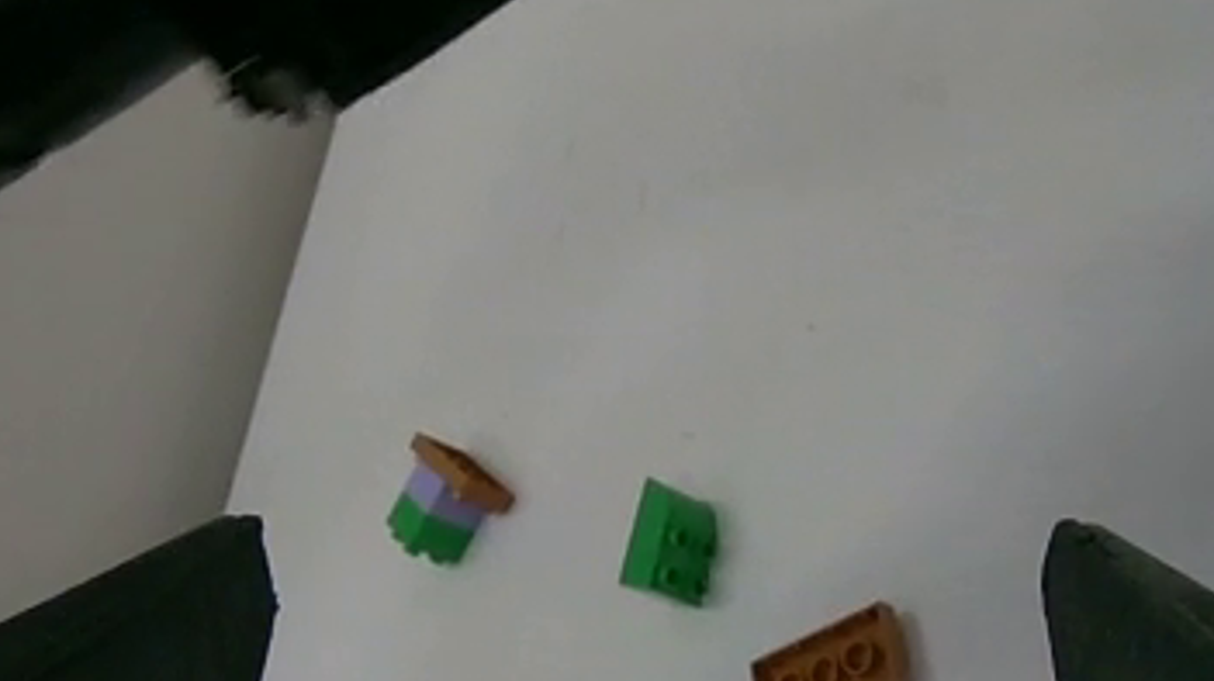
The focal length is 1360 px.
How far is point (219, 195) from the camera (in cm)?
100.9
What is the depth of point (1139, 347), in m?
0.47
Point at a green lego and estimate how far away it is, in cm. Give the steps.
Pixel: (679, 530)
Opposite edges: (660, 594), (686, 497)
Size in pixels = sqrt((686 - 660)^2 + (594 - 497)^2) = 100 px
Actual size ≈ 4.2 cm
Distance = focal length * actual size / size in pixels = 1360 * 4.2 / 100 = 57.1 cm
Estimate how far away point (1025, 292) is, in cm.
51.8
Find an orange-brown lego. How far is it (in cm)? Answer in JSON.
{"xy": [838, 668], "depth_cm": 50.0}
